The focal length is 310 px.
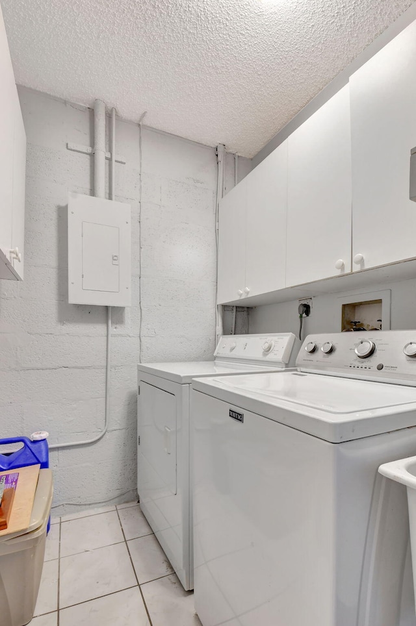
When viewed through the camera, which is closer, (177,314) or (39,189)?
(39,189)

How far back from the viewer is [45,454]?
5.65 ft

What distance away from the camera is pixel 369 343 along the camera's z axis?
1.26m

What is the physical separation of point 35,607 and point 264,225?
82.7 inches

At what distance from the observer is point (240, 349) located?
80.1 inches

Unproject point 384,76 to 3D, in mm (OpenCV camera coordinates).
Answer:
(658, -880, 1168)

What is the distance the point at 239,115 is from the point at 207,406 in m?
1.94

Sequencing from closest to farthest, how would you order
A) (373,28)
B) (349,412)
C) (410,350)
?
(349,412), (410,350), (373,28)

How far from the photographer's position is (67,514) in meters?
1.90

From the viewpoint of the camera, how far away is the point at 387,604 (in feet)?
2.20

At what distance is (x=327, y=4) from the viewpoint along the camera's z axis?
1382mm

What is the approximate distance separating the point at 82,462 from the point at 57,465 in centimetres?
14

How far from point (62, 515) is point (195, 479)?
1245mm

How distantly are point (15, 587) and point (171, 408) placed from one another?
847mm

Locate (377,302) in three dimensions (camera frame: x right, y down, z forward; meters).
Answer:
(0.86, -0.05, 1.58)

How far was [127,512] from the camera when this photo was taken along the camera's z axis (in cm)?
195

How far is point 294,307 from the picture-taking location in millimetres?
2105

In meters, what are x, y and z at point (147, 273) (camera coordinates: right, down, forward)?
(-0.42, -0.28, 2.20)

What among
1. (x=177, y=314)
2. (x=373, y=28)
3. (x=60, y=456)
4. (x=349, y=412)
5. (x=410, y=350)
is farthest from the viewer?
(x=177, y=314)

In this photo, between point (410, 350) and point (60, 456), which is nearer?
point (410, 350)

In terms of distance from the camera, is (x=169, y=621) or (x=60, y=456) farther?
(x=60, y=456)

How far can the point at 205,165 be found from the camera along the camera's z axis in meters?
2.45

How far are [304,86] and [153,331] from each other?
179 cm
